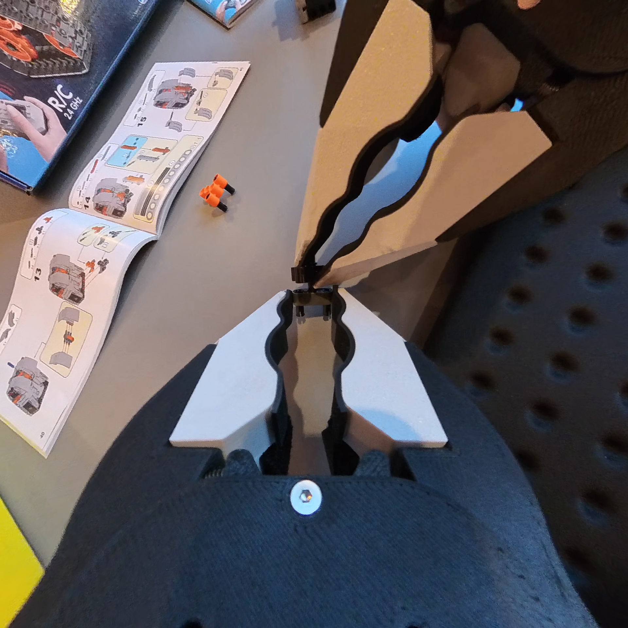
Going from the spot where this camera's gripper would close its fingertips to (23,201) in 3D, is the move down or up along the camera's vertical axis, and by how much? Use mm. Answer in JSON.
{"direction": "up", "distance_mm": 107}

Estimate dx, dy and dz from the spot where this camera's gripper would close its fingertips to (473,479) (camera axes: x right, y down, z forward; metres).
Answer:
(0.035, 0.050, -0.097)

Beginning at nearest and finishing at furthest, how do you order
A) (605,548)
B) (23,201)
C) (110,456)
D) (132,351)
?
(110,456), (605,548), (132,351), (23,201)

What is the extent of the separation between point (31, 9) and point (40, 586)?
400 mm

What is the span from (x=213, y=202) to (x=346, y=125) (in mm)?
133

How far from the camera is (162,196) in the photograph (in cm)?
21.3

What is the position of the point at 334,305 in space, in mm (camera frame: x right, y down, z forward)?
(10, -4, 124)

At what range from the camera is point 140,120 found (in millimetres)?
264

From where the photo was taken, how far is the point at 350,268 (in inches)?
4.87

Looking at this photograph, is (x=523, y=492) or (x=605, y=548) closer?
(x=523, y=492)

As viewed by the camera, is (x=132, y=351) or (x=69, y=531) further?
(x=132, y=351)

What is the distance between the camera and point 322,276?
0.132 m

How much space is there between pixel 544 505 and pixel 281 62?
34.4 centimetres

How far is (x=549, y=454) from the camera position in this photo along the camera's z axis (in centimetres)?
10.3

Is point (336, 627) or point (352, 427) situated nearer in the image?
point (336, 627)

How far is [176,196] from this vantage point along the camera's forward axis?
22.6cm

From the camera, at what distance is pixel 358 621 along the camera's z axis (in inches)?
1.46

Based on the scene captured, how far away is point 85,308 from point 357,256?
222 millimetres

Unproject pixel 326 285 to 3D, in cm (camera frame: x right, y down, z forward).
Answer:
(0.7, -1.5, 14.1)

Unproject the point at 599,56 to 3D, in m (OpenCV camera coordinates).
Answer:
(0.071, -0.064, 0.065)

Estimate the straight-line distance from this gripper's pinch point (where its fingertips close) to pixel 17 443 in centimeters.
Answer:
25.8

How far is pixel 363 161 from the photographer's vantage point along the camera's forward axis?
0.104 metres

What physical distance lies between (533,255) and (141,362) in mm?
246

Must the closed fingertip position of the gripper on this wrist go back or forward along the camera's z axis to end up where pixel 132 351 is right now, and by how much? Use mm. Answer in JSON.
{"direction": "forward", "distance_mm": 43}

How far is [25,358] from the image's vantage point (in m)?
0.221

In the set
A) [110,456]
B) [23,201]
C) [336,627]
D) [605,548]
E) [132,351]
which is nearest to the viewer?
[336,627]

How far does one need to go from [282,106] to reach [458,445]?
26.5cm
